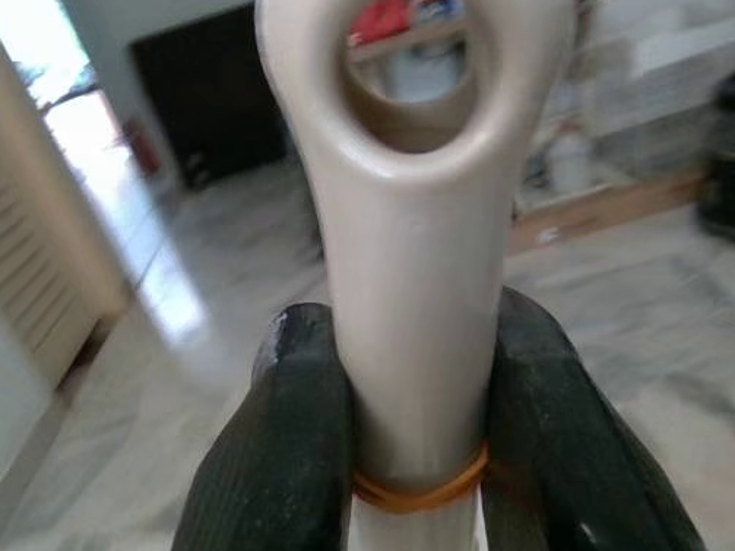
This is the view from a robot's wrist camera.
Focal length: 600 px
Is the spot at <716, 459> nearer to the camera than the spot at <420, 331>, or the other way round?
the spot at <420, 331>
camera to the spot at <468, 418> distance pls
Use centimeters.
8 centimeters
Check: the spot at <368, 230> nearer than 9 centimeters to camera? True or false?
true
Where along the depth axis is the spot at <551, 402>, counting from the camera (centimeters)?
7 centimeters
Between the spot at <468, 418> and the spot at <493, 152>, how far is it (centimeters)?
4 centimeters
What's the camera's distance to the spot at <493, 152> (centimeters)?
6 centimeters
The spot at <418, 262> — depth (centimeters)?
6 centimeters
